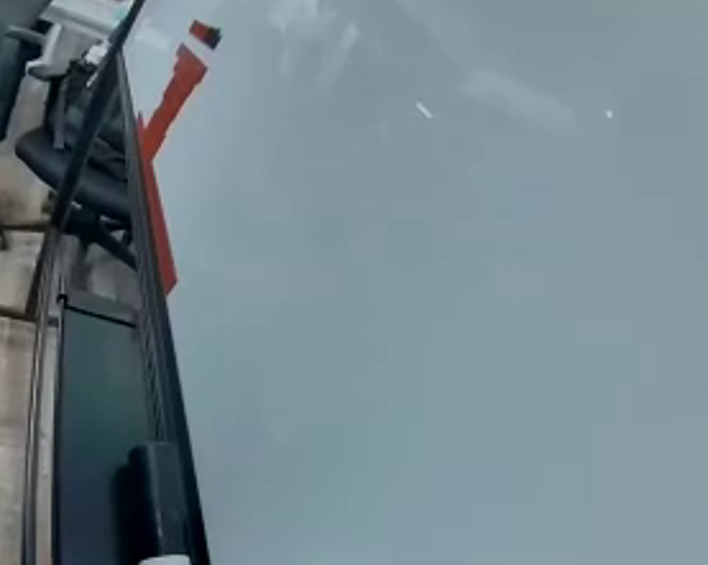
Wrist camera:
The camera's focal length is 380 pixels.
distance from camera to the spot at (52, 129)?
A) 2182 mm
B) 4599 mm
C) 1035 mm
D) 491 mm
C
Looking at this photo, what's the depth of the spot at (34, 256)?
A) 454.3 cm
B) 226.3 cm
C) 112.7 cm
C
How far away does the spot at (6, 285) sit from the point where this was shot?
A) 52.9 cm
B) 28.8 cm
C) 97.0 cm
C
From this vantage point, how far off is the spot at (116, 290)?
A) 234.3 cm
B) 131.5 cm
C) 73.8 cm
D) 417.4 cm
B
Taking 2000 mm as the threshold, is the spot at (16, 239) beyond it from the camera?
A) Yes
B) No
B
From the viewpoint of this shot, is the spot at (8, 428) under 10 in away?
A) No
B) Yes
A
